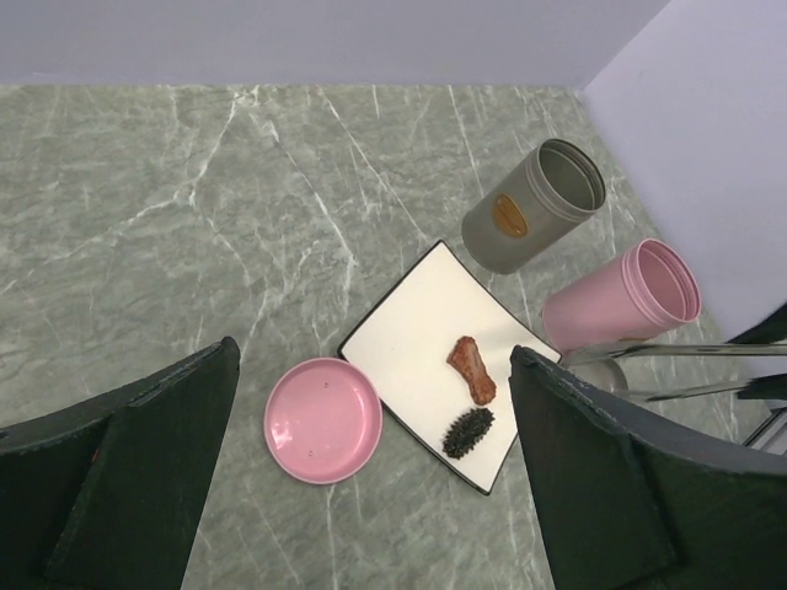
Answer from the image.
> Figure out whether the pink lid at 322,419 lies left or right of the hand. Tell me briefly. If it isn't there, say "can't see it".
The pink lid at 322,419? left.
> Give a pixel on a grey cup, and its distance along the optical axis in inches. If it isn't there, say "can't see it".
535,204, 21.4 inches
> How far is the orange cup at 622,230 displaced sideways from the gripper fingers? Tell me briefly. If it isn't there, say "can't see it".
can't see it
